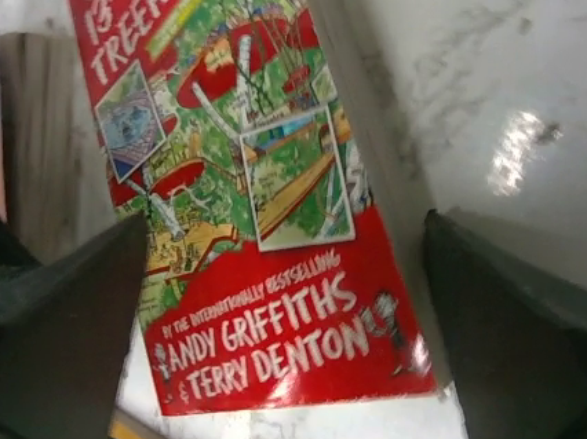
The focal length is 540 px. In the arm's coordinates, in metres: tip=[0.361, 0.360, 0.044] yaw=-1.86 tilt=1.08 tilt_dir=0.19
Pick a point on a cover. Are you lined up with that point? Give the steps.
Cover: at (274, 302)
Where the gripper would land if lowered straight down: (311, 224)
Error right in the image ~ -0.017 m
Error up in the image ~ -0.025 m
Image right, in the arm's axes = (cos(yaw), sin(yaw)) = (cos(-1.86), sin(-1.86)) = (-0.285, -0.958)
Image up, in the arm's axes = (-sin(yaw), cos(yaw)) = (0.958, -0.285)
Move = error right * image right + error up * image up = -0.017 * (-0.285, -0.958) + (-0.025) * (0.958, -0.285) = (-0.019, 0.023) m
New position = tip + move = (0.361, 0.360) + (-0.019, 0.023) = (0.342, 0.383) m
Distance to move = sqrt((-0.019)**2 + 0.023**2) = 0.030 m
Lined up (within 0.02 m)? 0.030 >= 0.02, so no
